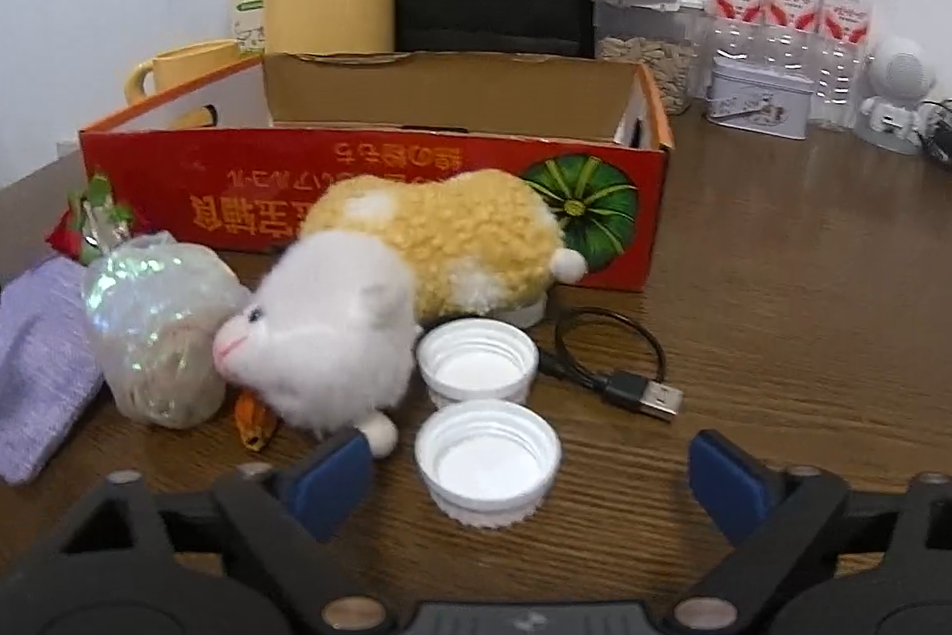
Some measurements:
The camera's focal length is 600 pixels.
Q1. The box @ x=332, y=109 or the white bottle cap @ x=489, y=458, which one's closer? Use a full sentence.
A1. Of the two, the white bottle cap @ x=489, y=458 and the box @ x=332, y=109, the one nearest the camera is the white bottle cap.

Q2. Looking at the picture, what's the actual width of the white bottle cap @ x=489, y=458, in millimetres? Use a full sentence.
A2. A grasp on the white bottle cap @ x=489, y=458 requires a jaw opening of about 39 millimetres.

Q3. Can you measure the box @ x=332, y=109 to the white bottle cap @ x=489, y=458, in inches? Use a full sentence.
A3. The box @ x=332, y=109 and the white bottle cap @ x=489, y=458 are 16.1 inches apart.

